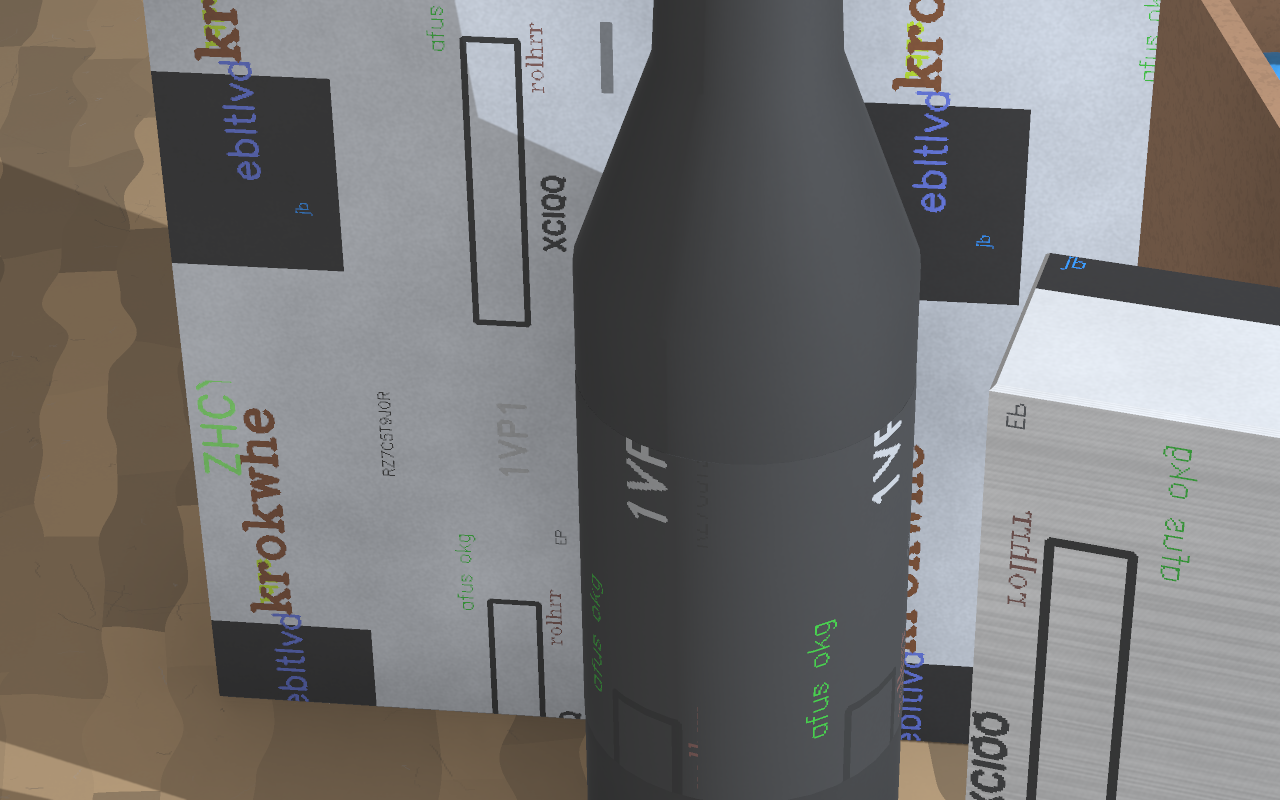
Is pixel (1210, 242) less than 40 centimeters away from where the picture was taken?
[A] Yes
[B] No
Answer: B
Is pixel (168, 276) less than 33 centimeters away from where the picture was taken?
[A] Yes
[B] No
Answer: B
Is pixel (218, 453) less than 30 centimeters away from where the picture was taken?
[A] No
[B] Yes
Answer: A
